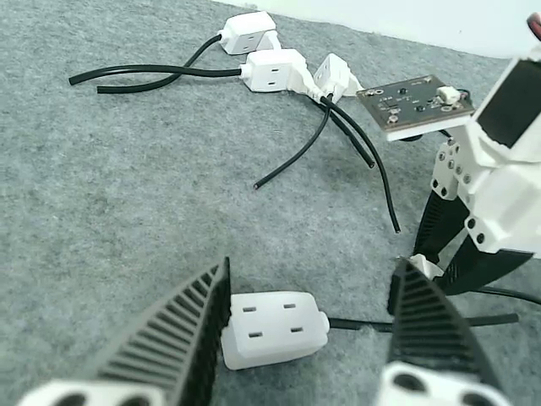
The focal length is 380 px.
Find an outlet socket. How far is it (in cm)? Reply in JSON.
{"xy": [272, 328], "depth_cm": 17.4}
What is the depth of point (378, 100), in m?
0.179
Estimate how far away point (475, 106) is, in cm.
44.9
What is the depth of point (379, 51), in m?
0.455
